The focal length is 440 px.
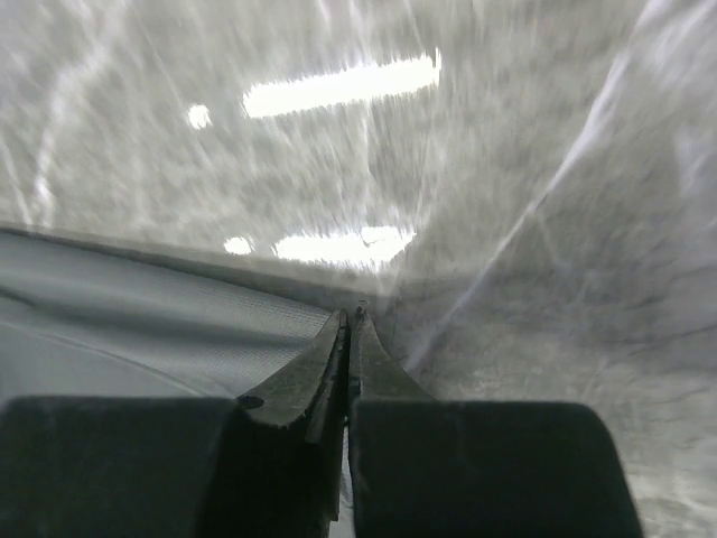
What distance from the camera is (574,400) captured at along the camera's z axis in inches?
5.73

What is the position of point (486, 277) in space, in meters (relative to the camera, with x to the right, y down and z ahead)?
(0.038, 0.003, 0.142)

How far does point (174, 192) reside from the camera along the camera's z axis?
0.19 meters

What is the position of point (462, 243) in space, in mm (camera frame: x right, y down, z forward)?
(30, -7, 141)

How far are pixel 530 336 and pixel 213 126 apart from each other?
138 millimetres

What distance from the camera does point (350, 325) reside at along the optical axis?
0.13 metres

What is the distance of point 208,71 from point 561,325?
14.9 cm

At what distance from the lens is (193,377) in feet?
0.82

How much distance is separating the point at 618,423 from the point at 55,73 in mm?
267

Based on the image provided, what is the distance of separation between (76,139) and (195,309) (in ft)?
0.33

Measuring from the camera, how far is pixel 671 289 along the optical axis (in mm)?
119

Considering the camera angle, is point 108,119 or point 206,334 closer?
point 108,119

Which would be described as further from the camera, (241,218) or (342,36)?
(241,218)

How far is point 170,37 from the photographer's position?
0.16 meters

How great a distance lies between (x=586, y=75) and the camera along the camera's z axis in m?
0.11

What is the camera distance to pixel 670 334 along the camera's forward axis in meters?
0.12

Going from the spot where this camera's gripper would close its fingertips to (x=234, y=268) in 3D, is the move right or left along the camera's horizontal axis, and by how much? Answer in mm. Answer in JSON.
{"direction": "left", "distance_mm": 53}

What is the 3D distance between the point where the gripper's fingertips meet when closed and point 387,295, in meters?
0.02

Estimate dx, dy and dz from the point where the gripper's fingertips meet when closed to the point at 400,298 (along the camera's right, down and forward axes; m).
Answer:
(0.017, -0.007, 0.011)

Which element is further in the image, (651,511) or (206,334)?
(206,334)

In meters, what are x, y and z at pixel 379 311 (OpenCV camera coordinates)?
(0.005, 0.017, 0.167)

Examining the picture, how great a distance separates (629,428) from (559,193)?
0.08m

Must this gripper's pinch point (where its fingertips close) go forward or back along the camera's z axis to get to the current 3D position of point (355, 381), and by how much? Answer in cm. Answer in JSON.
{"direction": "back", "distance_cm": 6.2}

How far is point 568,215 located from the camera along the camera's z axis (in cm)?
12.3

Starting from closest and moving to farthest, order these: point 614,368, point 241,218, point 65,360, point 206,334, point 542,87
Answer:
1. point 542,87
2. point 614,368
3. point 241,218
4. point 206,334
5. point 65,360

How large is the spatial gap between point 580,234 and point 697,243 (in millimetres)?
27

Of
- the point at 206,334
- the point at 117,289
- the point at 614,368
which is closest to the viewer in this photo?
the point at 614,368
